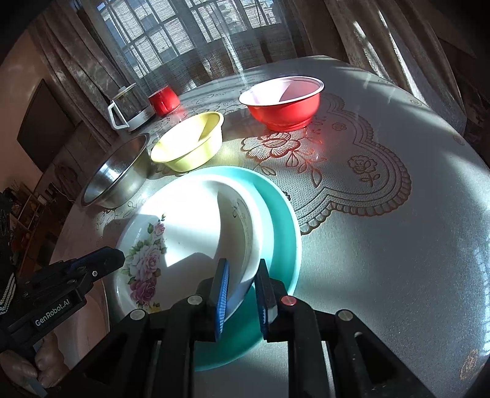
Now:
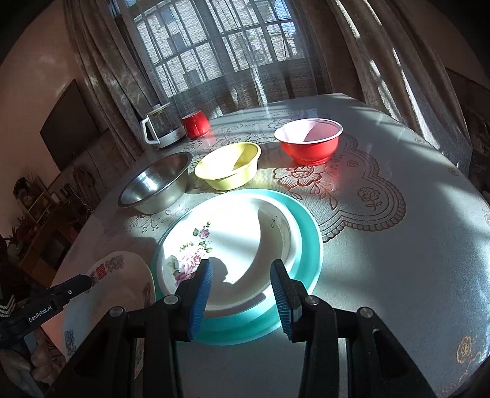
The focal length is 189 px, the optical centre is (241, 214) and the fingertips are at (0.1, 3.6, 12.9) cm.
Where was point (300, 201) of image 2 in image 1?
[272, 178]
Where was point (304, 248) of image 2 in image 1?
[276, 246]
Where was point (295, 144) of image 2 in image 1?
[264, 106]
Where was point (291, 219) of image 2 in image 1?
[254, 208]
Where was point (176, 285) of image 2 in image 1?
[132, 296]
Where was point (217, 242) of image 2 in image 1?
[172, 240]
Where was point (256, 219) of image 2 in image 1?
[215, 207]
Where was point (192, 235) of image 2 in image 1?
[147, 233]
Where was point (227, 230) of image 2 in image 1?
[183, 224]
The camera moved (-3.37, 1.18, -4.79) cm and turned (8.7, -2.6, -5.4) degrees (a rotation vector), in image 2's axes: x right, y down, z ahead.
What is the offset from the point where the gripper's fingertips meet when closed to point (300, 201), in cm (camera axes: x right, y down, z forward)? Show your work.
In image 1: (272, 178)
Lens distortion: small
Corrected for the turn = (272, 178) rotated by (-8.7, 2.6, 5.4) degrees = (282, 210)
Disparity in x = 282 − 300 = -18 px
Pixels from centre = 282 − 241 = 41 px
Depth = (focal length × move right − pixels from centre × move ahead) / disparity = (189 × (-3.37) − 41 × (-4.79)) / (-18) = (-636.93 − (-196.39)) / (-18) = -440.54 / (-18) = 24.5 cm
Right of the camera ≈ 8.0 cm
Down from the camera ≈ -1.7 cm
Offset = (right, down, depth) − fingertips = (8.0, -1.7, 24.5) − (0.1, 3.6, 12.9) = (7.9, -5.3, 11.6) cm
Is that point where the fingertips would close? no
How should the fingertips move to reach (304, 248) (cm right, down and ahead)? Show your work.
In image 1: (276, 246)
Lens distortion: small
Corrected for the turn = (276, 246) rotated by (-8.7, 2.6, 5.4) degrees = (282, 281)
Disparity in y = 281 − 248 = 33 px
Pixels from centre = 281 − 214 = 67 px
Depth = (focal length × move down − pixels from centre × move ahead) / disparity = (189 × 1.18 − 67 × (-4.79)) / 33 = (223.02 − (-320.93)) / 33 = 543.95 / 33 = 16.5 cm
Right of the camera ≈ 5.9 cm
Down from the camera ≈ 3.2 cm
Offset = (right, down, depth) − fingertips = (5.9, 3.2, 16.5) − (0.1, 3.6, 12.9) = (5.8, -0.4, 3.6) cm
Is that point where the fingertips would close? no
